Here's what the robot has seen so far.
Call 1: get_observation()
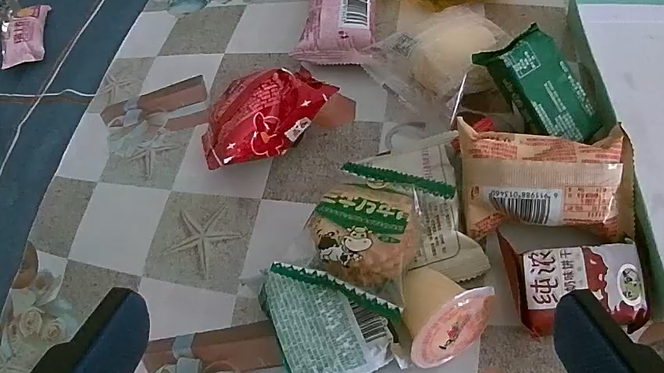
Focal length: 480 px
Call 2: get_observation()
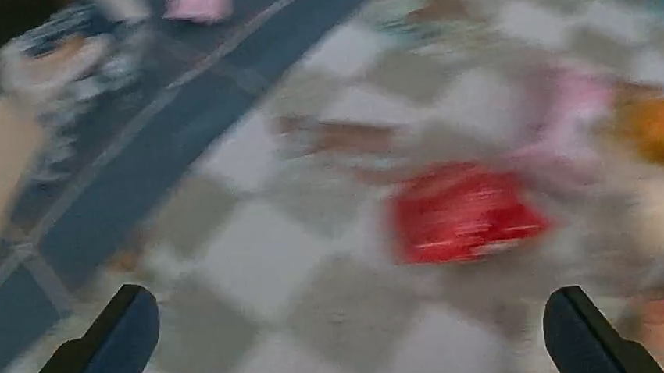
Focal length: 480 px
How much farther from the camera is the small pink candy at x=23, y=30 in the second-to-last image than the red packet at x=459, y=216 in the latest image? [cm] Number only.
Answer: 15.7
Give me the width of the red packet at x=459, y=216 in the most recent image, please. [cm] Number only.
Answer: 7.8
